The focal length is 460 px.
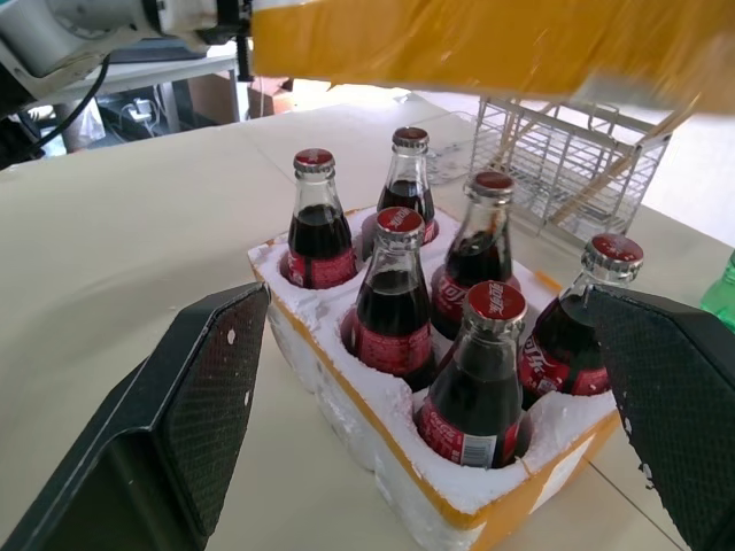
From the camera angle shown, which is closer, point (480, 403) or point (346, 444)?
point (480, 403)

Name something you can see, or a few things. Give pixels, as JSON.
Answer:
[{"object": "wire rack", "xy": [569, 160]}]

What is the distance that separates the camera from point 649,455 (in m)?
0.077

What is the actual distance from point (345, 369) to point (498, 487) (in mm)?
108

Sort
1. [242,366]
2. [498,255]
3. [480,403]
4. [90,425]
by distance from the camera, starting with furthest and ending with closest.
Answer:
1. [498,255]
2. [480,403]
3. [242,366]
4. [90,425]

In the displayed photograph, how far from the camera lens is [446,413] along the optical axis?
0.749ft

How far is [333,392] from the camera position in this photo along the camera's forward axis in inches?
11.98

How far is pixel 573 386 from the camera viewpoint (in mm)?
257

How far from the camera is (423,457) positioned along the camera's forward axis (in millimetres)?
233

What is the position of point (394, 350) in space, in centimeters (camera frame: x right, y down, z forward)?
(1.9, 4.7, 27.9)

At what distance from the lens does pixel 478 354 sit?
20.7cm

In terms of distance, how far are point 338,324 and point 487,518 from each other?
146 millimetres

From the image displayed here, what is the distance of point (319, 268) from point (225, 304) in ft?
0.818

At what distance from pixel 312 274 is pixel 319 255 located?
0.053 feet

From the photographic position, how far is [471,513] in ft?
0.689

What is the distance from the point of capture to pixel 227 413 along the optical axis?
0.077 m

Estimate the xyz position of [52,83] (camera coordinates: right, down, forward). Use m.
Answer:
(-0.213, -0.131, 0.303)

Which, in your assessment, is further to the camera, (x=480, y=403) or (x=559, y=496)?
(x=559, y=496)
